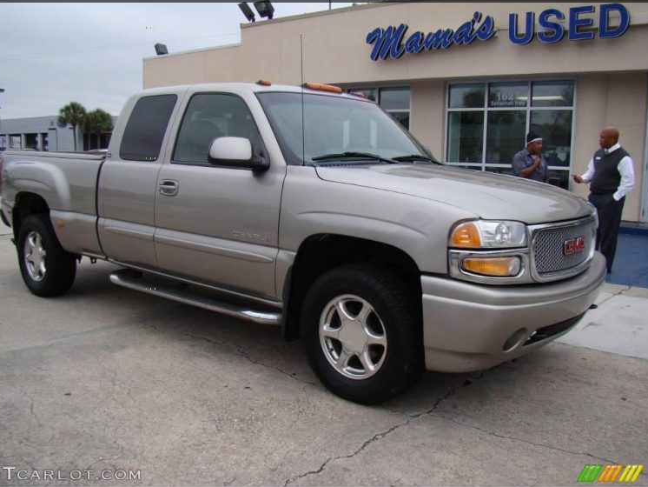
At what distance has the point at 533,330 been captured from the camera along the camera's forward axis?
3.26m

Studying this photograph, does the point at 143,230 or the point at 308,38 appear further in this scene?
the point at 308,38

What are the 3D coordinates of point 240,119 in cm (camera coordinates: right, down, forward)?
(-61, -90, 433)

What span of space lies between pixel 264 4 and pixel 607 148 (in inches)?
484

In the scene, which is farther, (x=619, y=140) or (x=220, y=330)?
(x=619, y=140)

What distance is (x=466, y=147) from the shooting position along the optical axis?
46.5 feet

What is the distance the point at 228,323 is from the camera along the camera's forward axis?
5321 mm

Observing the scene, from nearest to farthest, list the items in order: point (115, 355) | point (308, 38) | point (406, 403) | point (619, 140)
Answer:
point (406, 403) → point (115, 355) → point (619, 140) → point (308, 38)

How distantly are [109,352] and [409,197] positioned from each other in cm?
263

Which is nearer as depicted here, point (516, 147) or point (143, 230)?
point (143, 230)

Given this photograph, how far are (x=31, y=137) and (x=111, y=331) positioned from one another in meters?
77.8

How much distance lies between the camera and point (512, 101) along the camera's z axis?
43.2 feet

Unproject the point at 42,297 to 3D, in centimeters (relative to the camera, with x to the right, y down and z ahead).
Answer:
(-285, 55, 600)

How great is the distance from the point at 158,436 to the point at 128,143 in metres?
2.79

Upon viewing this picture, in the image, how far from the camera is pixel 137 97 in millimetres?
5217

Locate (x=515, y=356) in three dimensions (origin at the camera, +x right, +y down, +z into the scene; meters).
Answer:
(1.08, 0.63, 3.37)

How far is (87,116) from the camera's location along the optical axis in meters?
60.8

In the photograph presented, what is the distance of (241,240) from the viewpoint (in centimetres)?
406

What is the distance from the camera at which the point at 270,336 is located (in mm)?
4992

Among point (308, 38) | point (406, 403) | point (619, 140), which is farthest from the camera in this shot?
point (308, 38)

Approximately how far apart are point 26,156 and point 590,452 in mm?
5630

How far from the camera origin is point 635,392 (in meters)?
3.97

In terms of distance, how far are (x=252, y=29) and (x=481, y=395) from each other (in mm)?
15258
